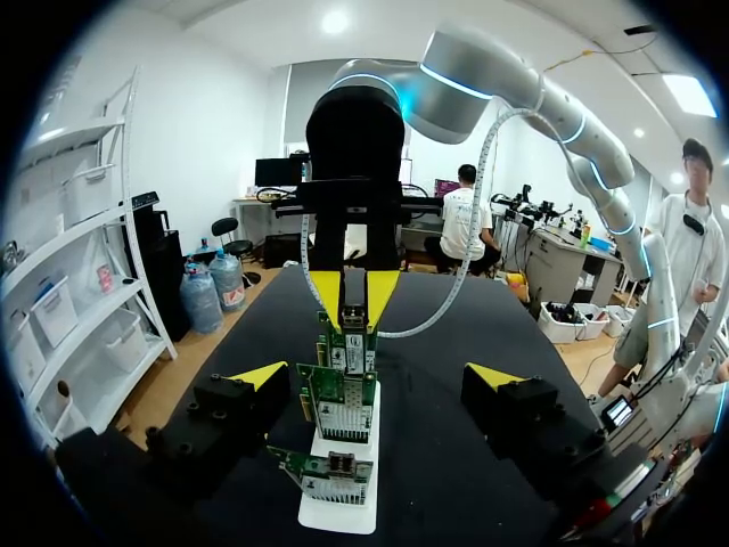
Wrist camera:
Hey, which is nearer the camera, pixel x=521, y=122 or pixel x=459, y=291?
a. pixel x=459, y=291 b. pixel x=521, y=122
a
Which has the larger distance to the camera, pixel x=283, y=312 or pixel x=312, y=409?
a. pixel x=312, y=409 b. pixel x=283, y=312
b
Give the depth of pixel x=515, y=193 relative to the camera.
a. 2.58 m b. 0.26 m c. 1.20 m d. 0.56 m
a
